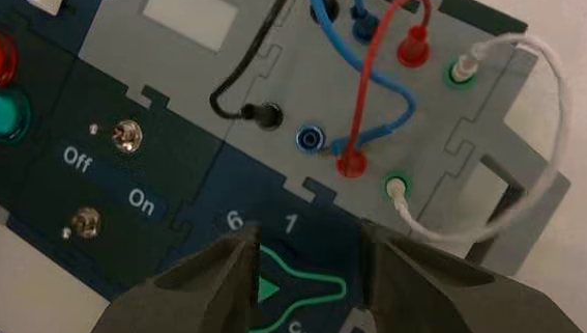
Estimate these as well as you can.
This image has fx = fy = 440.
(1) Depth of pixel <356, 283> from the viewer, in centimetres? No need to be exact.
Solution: 21 cm
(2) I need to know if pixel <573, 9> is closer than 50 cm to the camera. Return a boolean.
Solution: True
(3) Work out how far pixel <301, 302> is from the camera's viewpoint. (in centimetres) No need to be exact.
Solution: 19 cm
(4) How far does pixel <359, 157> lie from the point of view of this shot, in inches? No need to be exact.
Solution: 8 in
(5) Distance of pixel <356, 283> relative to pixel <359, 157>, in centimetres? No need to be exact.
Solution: 6 cm
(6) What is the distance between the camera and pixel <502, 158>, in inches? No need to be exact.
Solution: 8 in
